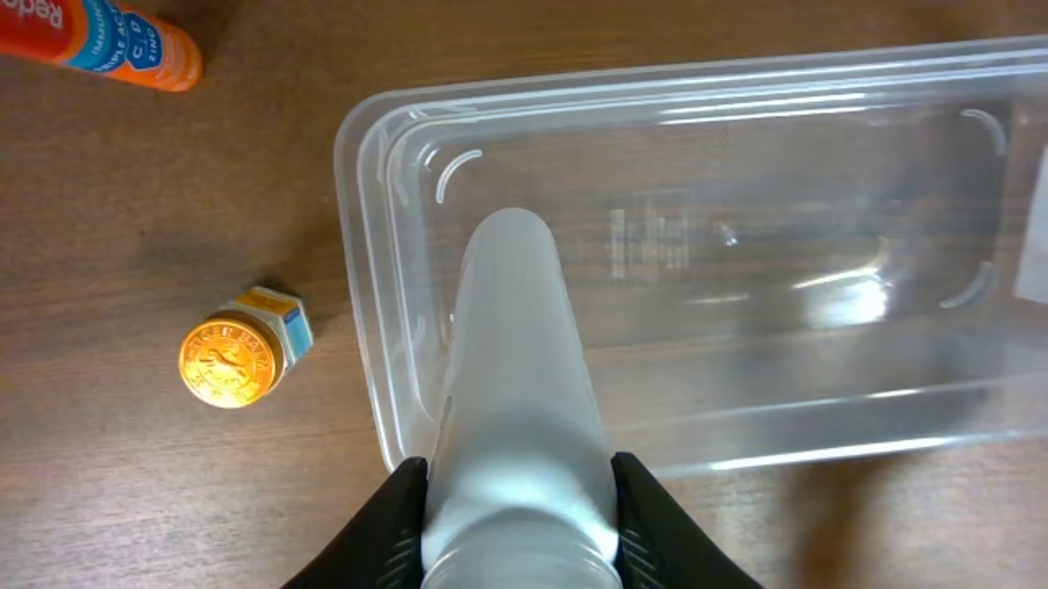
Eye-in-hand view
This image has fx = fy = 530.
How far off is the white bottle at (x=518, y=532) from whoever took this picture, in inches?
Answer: 2.9 in
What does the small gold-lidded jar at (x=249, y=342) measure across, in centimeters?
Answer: 3.8 cm
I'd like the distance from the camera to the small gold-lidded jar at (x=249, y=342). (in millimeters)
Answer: 212 mm
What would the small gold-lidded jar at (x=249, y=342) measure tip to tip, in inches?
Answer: 2.3 in
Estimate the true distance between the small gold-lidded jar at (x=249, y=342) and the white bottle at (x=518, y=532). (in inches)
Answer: 6.9 in
